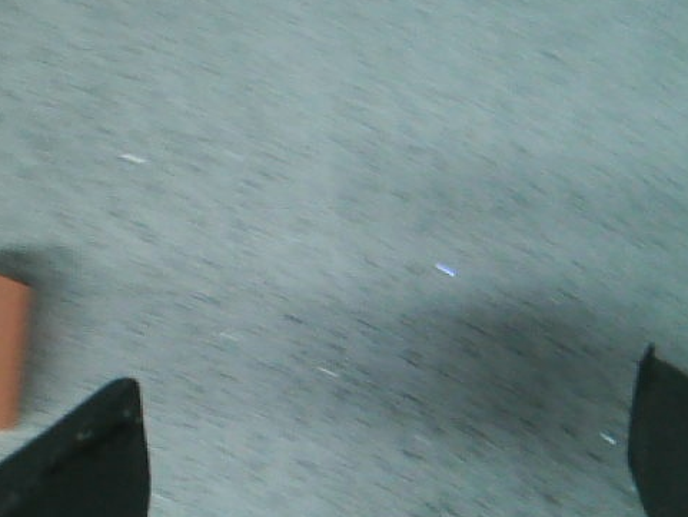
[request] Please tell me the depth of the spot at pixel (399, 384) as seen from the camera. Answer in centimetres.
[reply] 29
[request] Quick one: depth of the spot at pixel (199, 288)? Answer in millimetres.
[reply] 305
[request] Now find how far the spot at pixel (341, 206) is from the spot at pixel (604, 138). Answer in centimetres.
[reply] 13
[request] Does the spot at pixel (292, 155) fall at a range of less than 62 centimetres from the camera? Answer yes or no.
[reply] yes
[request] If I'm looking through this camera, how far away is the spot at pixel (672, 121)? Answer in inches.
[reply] 13
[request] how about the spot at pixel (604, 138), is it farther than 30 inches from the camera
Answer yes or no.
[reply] no
